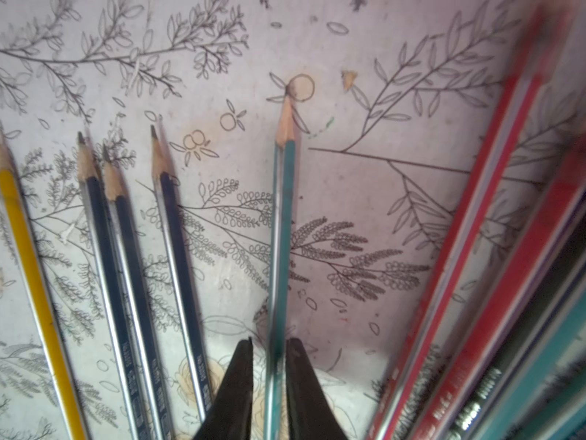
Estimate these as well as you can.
By my estimate, the bared teal pencil at (282,228) is 9.0 cm from the camera.
From where the picture was taken, point (399,135) is about 8.3 cm away.
The estimated distance from the bared teal pencil at (282,228) to point (65,19) is 11.0 cm.
The depth of point (103,316) is 10.9 cm.
